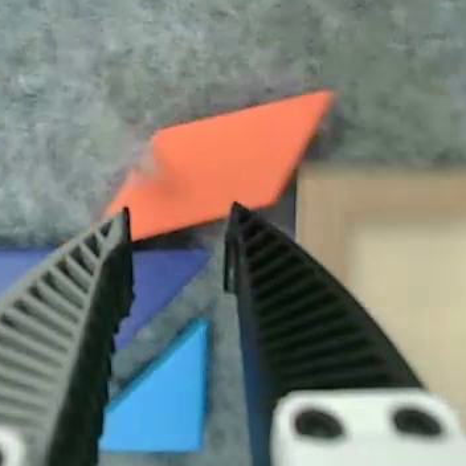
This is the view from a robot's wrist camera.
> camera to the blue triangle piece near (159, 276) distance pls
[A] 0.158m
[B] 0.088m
A
